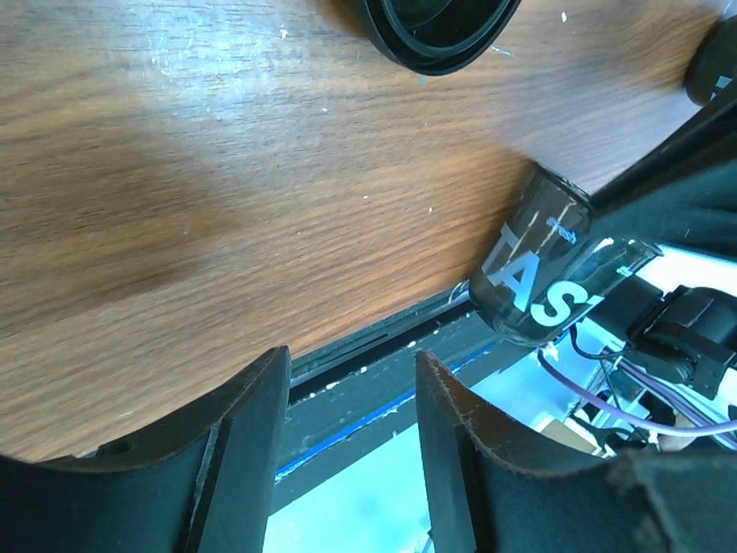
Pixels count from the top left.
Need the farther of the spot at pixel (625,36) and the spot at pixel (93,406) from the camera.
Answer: the spot at pixel (625,36)
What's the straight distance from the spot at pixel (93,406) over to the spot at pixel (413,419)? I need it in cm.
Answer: around 26.0 centimetres
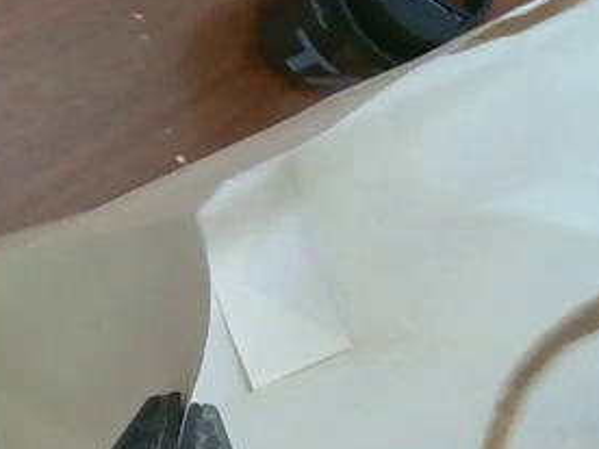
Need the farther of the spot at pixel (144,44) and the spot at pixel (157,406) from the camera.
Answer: the spot at pixel (144,44)
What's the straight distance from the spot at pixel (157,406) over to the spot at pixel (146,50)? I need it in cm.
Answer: around 31.4 centimetres
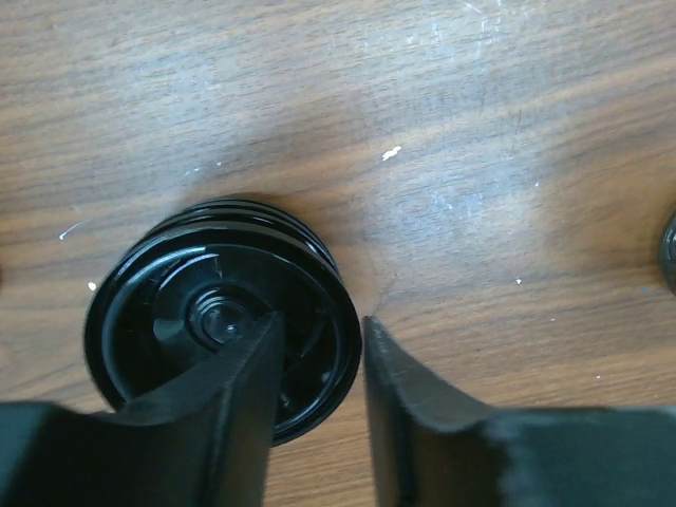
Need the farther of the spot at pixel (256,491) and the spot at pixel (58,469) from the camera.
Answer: the spot at pixel (256,491)
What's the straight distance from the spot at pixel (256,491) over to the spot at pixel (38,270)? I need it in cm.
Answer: around 15.3 centimetres
